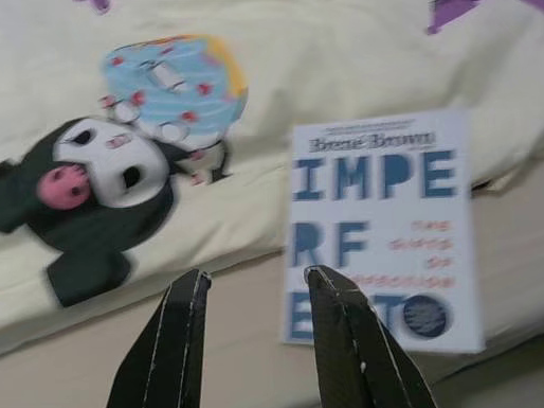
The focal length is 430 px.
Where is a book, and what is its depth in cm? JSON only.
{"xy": [380, 225], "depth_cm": 35.1}
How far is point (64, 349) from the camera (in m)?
0.34
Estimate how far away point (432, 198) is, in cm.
34.7
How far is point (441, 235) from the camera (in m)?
0.34
